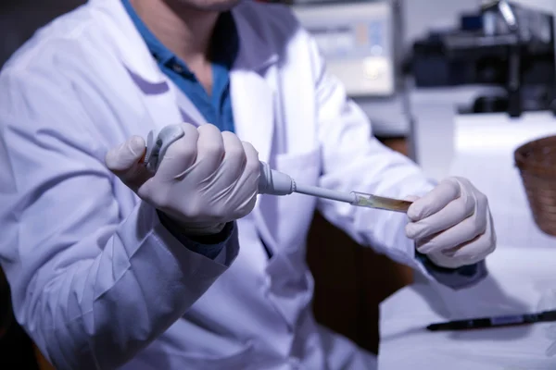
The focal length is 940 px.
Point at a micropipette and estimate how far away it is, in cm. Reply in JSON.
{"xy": [273, 177], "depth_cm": 79.0}
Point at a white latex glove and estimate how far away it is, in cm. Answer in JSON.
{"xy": [195, 178], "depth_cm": 75.1}
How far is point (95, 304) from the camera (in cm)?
81.6
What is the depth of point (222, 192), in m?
0.765
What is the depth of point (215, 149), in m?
0.748
